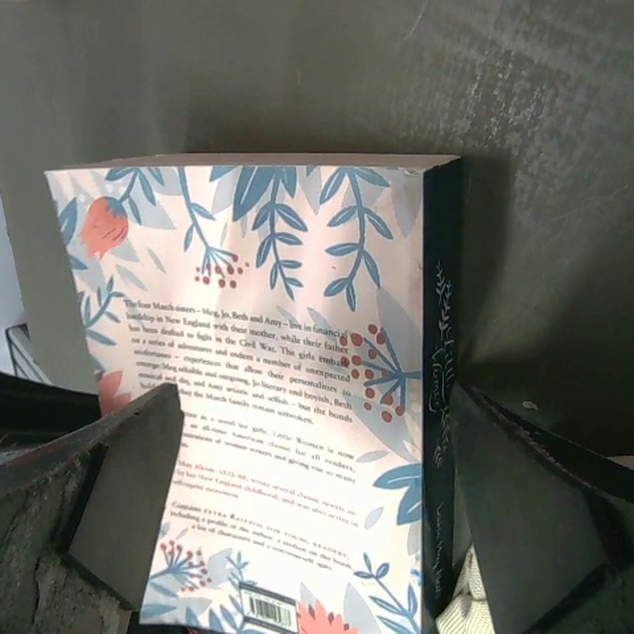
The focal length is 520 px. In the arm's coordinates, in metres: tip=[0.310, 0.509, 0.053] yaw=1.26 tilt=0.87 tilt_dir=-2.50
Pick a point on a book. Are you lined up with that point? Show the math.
Book: at (278, 284)
Spot straight below the gripper: (324, 386)
Offset right in the image ≈ -0.015 m
Offset up in the image ≈ 0.029 m
Image right, in the arm's axes = (cos(yaw), sin(yaw)) = (cos(1.26), sin(1.26)) = (0.306, 0.952)
Image up, in the arm's axes = (-sin(yaw), cos(yaw)) = (-0.952, 0.306)
Move = offset right × image right + offset up × image up = -0.015 × (0.306, 0.952) + 0.029 × (-0.952, 0.306) = (-0.032, -0.005) m
New position = tip + move = (0.310, 0.509) + (-0.032, -0.005) = (0.278, 0.504) m
Distance to move = √((-0.032)² + (-0.005)²) = 0.032 m
Lined up (within 0.02 m)? 0.032 ≥ 0.02, so no
